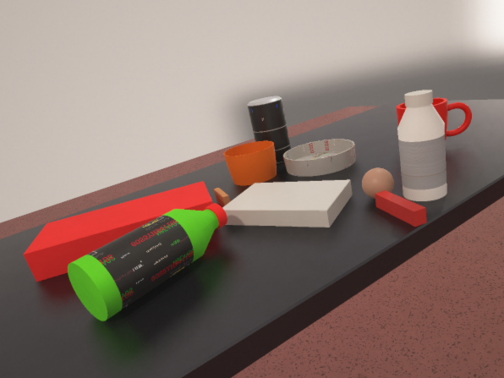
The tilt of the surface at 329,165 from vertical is 3°.
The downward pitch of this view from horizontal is 18°.
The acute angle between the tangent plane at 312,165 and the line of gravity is 3°.
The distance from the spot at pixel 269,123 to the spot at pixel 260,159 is 4 inches.
